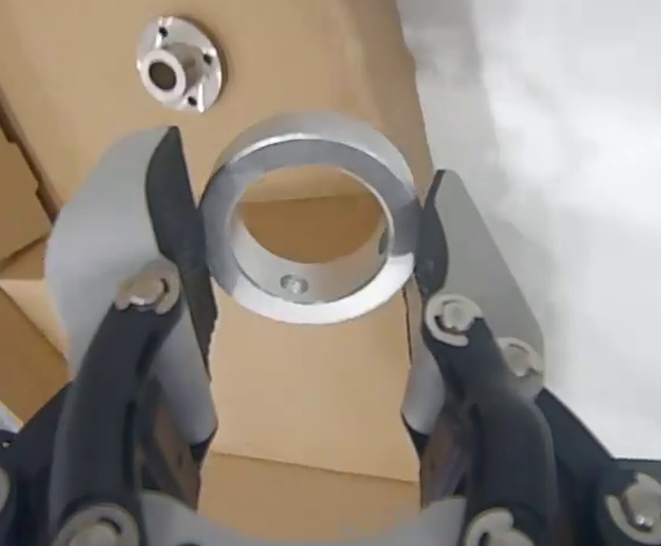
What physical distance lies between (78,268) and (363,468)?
13.62 inches

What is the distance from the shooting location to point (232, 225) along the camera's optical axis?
134 millimetres

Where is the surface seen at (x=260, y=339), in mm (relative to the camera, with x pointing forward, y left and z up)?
(340, 42, -40)

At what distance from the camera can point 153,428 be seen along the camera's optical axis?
0.276 ft

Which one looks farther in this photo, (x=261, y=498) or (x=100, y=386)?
(x=261, y=498)

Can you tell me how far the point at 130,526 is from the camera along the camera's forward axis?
65 mm

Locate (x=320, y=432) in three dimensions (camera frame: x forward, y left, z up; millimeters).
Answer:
(397, 8, -107)

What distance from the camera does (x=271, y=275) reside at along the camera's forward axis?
0.467ft

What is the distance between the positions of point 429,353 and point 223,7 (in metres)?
0.246

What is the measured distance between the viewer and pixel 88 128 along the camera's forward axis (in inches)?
13.77

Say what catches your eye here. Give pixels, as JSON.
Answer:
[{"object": "metal ring", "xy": [300, 287]}]

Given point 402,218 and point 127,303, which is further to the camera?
point 402,218

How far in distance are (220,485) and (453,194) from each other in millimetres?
387

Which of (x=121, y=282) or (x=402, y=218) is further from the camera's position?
(x=402, y=218)

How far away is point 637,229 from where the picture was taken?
0.291 metres

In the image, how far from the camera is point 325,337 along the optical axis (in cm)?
32.0

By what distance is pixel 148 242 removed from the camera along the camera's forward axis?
102 millimetres

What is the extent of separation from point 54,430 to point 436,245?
76mm
